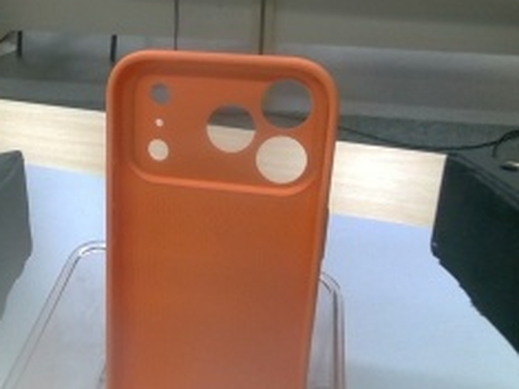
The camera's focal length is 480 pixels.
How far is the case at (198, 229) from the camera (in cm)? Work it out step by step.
Physical size ≈ 7.6 cm
Edge pixels: (107, 229), (325, 229)
Size in pixels = 325 − 107 = 218 px
Distance = focal length × physical size / size in pixels = 480 × 7.6 / 218 = 16.7 cm
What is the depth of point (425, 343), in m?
0.224
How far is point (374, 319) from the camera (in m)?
0.236
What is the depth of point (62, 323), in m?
0.241
